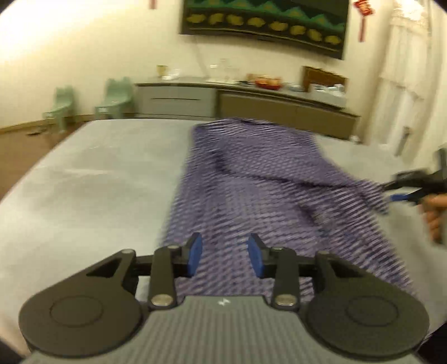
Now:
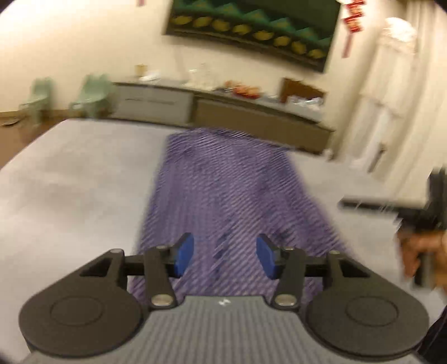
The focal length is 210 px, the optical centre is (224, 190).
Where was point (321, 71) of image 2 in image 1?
[340, 58]
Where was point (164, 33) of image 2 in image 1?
[180, 32]
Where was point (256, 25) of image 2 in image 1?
[270, 16]
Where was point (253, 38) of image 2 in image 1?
[269, 29]
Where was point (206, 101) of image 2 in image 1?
[229, 94]
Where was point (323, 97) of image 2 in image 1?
[344, 83]
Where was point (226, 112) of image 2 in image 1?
[251, 104]
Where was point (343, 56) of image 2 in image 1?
[359, 40]
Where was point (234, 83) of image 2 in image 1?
[256, 76]
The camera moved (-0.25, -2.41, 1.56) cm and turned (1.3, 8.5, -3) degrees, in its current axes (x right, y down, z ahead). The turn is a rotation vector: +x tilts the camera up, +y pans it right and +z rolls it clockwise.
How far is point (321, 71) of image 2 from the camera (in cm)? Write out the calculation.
In image 1: (340, 58)
Lens distortion: too large to triangulate
Estimated depth ~ 146.8 cm
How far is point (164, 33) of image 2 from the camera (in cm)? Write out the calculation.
In image 1: (180, 32)
Lens distortion: too large to triangulate
Estimated depth ~ 124.9 cm
